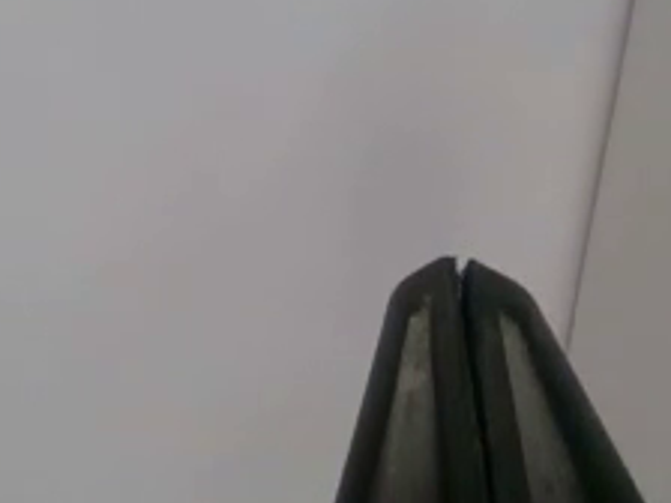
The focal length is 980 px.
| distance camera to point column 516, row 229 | 75.6cm |
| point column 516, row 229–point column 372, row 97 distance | 15.9cm |
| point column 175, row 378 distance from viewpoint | 85.0cm |
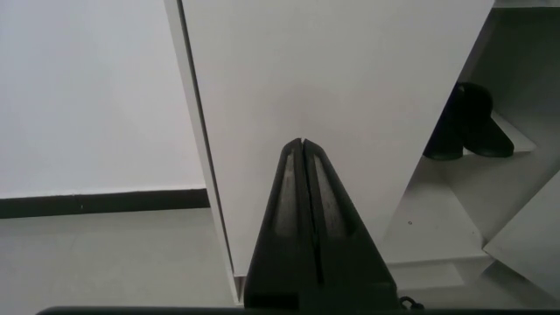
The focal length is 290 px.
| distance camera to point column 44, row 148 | 68.3cm |
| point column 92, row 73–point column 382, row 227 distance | 62.4cm |
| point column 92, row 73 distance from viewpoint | 57.2cm |
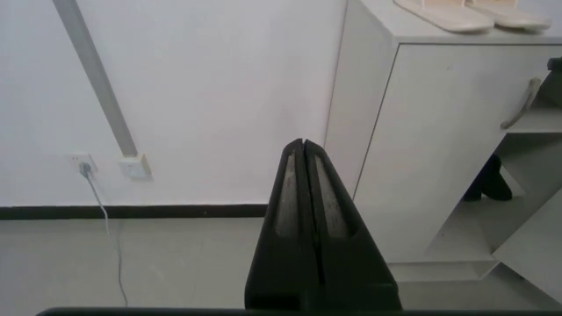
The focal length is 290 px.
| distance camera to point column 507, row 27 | 47.0cm |
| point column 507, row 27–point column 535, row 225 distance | 66.2cm |
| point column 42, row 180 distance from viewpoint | 103.2cm |
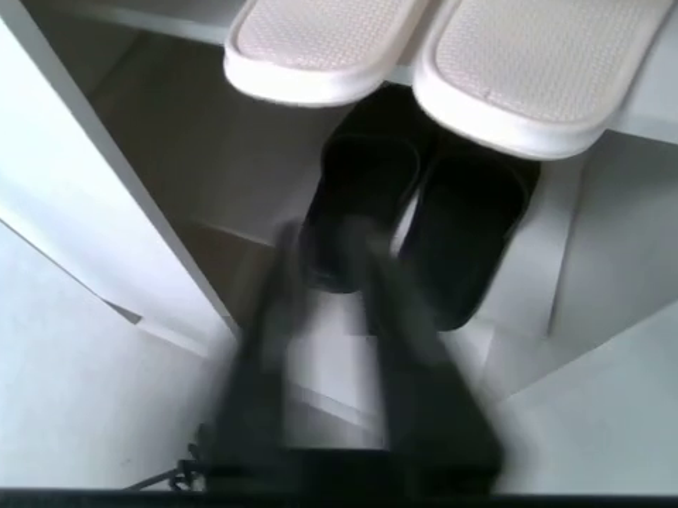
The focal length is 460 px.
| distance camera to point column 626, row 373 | 21.0cm |
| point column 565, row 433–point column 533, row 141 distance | 19.0cm |
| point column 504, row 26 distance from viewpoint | 18.5cm |
